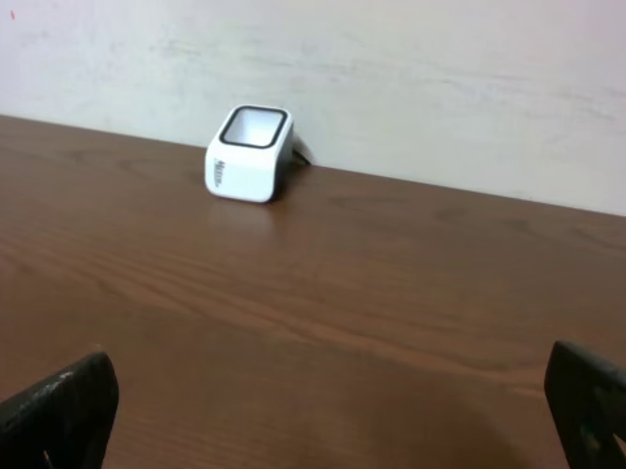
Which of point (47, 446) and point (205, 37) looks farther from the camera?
point (205, 37)

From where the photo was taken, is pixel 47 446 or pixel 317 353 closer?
pixel 47 446

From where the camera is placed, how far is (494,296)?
38.3 centimetres

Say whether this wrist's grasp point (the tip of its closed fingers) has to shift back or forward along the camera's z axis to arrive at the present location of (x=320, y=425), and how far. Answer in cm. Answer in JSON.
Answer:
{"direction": "forward", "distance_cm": 17.0}

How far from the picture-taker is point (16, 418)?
0.07 meters

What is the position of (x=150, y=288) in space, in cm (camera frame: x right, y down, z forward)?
(-14.0, 4.7, 36.9)

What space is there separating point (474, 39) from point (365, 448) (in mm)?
458

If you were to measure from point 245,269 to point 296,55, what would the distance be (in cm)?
31.4

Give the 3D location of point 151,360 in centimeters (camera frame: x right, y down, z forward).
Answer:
(-11.4, 8.9, 30.3)

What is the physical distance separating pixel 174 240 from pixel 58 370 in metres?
0.17

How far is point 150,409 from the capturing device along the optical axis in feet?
0.88

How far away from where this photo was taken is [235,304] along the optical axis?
1.172ft

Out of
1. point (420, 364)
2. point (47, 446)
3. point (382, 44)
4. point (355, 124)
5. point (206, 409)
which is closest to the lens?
point (47, 446)

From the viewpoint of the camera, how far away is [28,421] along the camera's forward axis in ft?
0.23

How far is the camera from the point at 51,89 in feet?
2.28

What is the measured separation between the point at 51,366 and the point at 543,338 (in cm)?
37.0

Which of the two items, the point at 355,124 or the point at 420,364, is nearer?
the point at 420,364

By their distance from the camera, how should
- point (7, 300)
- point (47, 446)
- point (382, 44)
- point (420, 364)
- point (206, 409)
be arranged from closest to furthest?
point (47, 446) → point (206, 409) → point (420, 364) → point (7, 300) → point (382, 44)

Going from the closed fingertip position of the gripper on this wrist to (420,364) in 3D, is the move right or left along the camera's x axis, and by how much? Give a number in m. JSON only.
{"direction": "right", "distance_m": 0.078}

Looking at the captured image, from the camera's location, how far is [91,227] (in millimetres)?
451

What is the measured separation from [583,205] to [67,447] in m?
0.62

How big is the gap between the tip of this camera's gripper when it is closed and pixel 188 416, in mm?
205

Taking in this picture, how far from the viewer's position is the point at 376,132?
57.7cm

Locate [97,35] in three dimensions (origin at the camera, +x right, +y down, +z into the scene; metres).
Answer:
(-0.318, -0.294, 0.626)

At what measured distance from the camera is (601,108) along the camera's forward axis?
19.16 inches

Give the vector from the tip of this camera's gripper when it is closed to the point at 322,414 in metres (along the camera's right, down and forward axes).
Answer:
(0.005, 0.081, 0.176)

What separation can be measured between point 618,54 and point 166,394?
0.56m
